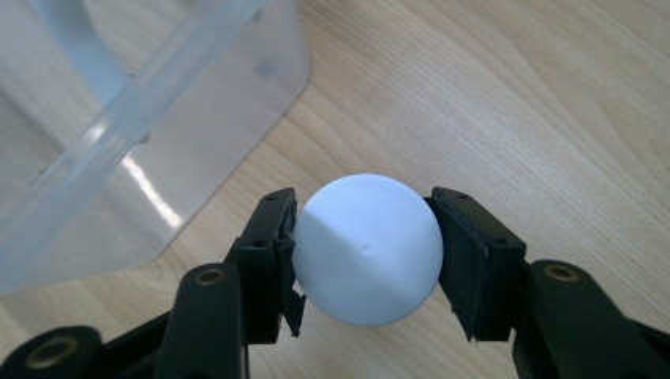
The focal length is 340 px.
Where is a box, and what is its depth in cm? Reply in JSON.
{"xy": [149, 84], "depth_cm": 10.1}
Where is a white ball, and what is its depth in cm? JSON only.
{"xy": [365, 232], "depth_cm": 7.9}
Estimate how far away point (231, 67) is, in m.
0.136
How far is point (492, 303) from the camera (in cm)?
7.0
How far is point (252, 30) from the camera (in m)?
0.132
